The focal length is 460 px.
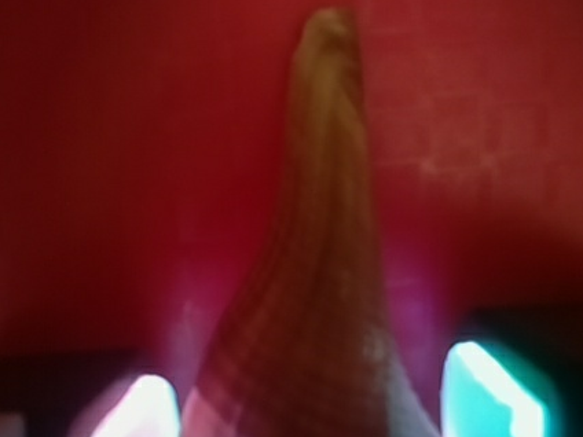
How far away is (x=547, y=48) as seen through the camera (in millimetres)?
56

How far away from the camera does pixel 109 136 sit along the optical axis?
56mm

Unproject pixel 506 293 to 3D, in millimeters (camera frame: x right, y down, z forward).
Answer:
(29, 10, 61)

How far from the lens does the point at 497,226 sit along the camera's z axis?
60mm

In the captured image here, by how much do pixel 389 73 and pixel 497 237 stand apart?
0.026 metres

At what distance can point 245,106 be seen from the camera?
0.183ft

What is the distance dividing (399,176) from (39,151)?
0.150 feet

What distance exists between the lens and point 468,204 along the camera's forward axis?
59mm

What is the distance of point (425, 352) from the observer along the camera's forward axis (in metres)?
0.058

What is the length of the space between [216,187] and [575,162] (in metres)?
0.048

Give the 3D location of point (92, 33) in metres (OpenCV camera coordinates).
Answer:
(-0.024, -0.023, 0.054)

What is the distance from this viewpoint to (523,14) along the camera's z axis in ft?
0.181

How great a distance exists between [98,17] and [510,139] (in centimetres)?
5.5

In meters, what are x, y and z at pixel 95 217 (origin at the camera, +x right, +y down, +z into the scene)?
(-0.025, 0.000, 0.058)

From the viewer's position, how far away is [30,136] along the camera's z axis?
0.183 ft

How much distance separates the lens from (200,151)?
0.186ft
